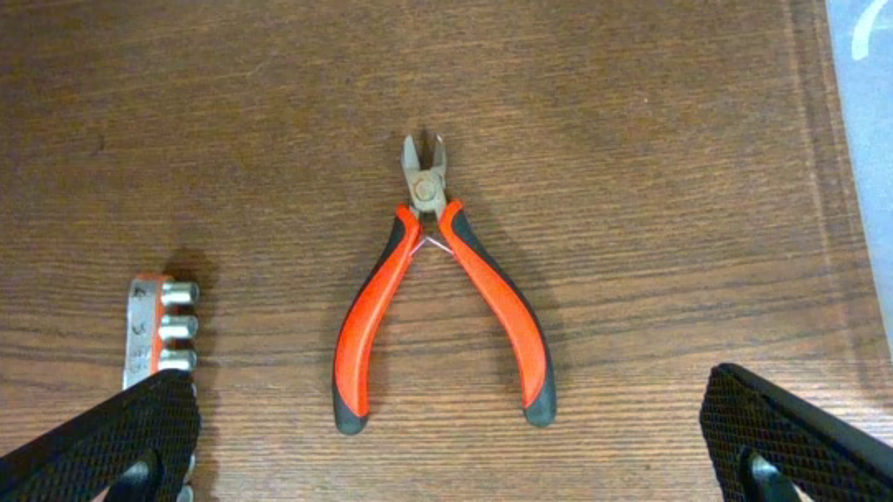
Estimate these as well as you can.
What's the z-distance of the metal bit holder at (160, 327) from the camera?
A: 20 cm B: 3 cm C: 11 cm D: 6 cm
A
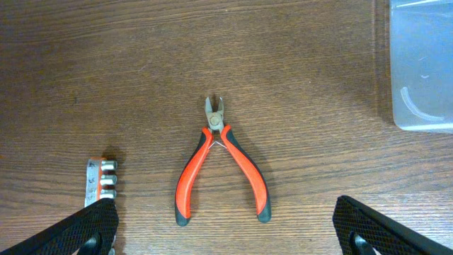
What's the z-distance of the small orange bit holder at (99, 182) from the camera?
A: 29 cm B: 13 cm C: 9 cm D: 19 cm
D
